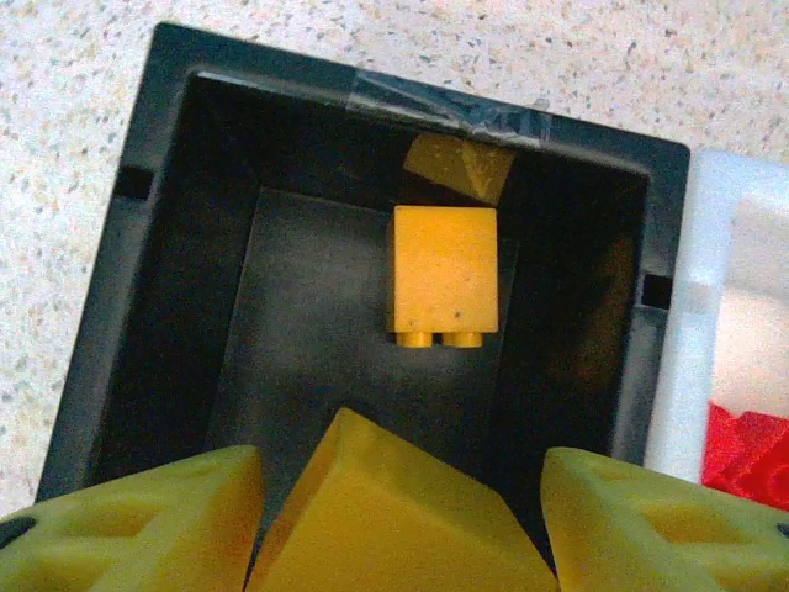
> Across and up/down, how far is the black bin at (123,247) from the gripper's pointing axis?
left: 5.5 cm, up: 3.9 cm
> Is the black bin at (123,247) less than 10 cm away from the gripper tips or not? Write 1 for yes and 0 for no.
1
